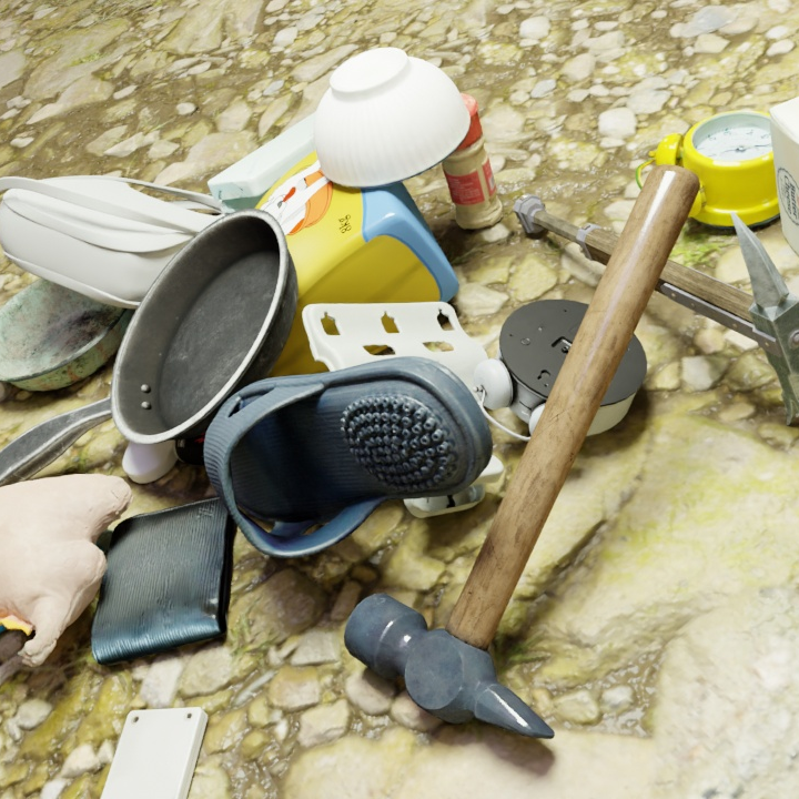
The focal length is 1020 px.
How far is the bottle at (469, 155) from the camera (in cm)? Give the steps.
Edges: (462, 93), (494, 225)
Actual size ≈ 10.8 cm
Size in pixels = sqrt((494 - 462)^2 + (225 - 93)^2) = 136 px
Distance from the camera = focal length * actual size / size in pixels = 1020 * 10.8 / 136 = 81.0 cm
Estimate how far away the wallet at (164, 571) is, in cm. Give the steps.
Edges: (165, 509), (165, 651)
Actual size ≈ 9.4 cm
Size in pixels = 651 - 509 = 142 px
Distance from the camera = focal length * actual size / size in pixels = 1020 * 9.4 / 142 = 67.5 cm
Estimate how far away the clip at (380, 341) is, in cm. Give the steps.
Edges: (331, 303), (460, 511)
Actual size ≈ 15.8 cm
Size in pixels = sqrt((460 - 331)^2 + (511 - 303)^2) = 245 px
Distance from the camera = focal length * actual size / size in pixels = 1020 * 15.8 / 245 = 65.8 cm
